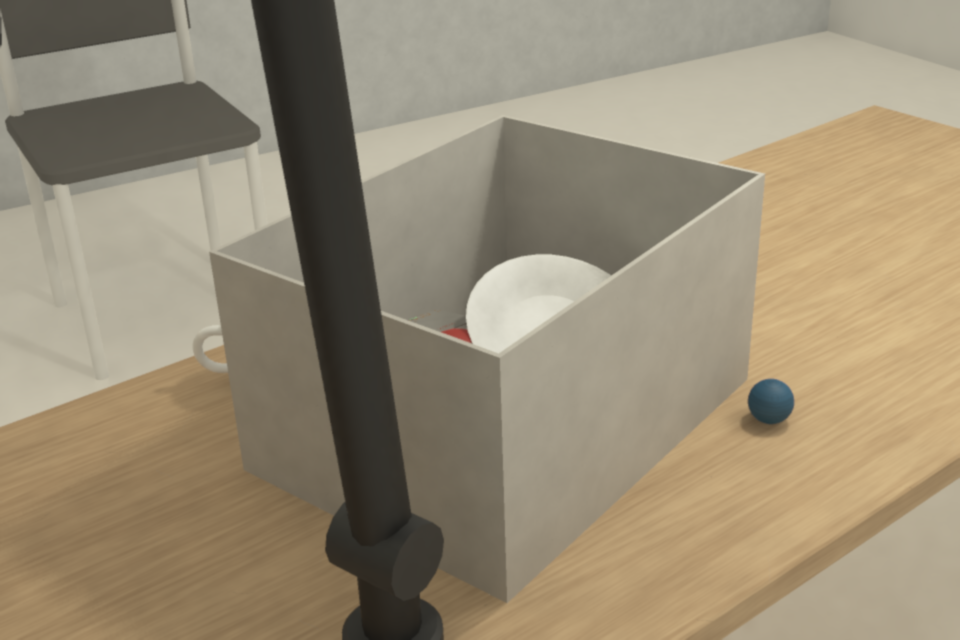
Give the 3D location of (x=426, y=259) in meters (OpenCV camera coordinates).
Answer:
(-0.054, -0.061, 1.209)

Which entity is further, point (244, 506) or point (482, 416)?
point (244, 506)

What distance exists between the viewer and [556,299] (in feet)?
3.872

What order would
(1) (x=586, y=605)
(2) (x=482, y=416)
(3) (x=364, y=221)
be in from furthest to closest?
(1) (x=586, y=605), (2) (x=482, y=416), (3) (x=364, y=221)

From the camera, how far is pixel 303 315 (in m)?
0.934

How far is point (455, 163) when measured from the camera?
1203 millimetres

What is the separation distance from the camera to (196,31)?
3332 mm

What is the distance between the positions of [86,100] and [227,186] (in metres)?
0.779

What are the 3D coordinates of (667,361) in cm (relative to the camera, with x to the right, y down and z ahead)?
(16.2, 3.6, 103.0)

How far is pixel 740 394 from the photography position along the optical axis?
1168mm

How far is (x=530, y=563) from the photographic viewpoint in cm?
93.1

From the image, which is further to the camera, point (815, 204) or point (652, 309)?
point (815, 204)

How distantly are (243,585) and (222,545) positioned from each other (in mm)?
57

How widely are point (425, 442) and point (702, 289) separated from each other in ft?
0.990

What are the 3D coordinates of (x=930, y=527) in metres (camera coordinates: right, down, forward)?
(0.739, 0.340, 1.956)

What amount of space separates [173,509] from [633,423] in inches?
15.95

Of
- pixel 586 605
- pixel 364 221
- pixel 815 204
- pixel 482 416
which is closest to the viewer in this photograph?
pixel 364 221

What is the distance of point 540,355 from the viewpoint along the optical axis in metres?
0.856

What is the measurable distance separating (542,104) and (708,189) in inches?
111.44

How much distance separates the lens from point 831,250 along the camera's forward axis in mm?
1442

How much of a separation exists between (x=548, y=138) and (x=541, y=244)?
123 mm

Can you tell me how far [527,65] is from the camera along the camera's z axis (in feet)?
12.878

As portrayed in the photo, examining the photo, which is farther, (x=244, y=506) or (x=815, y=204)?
(x=815, y=204)
